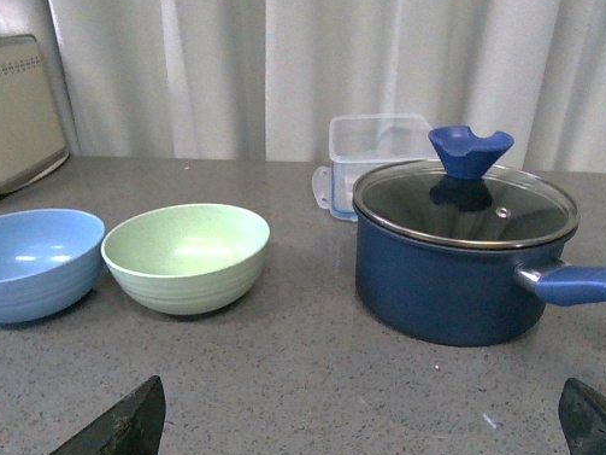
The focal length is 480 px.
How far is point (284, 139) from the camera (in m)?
0.743
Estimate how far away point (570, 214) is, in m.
0.347
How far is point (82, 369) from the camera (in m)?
0.339
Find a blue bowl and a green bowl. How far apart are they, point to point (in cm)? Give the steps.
Blue bowl: pixel (22, 285), depth ~ 34.0 cm
Green bowl: pixel (186, 258), depth ~ 44.8 cm
Offset across the image ~ 9.2 cm
Depth offset = 44.8 - 34.0 = 10.8 cm
Straight-line distance = sqrt(offset across the image**2 + depth offset**2) = sqrt(9.2**2 + 10.8**2) = 14.2 cm
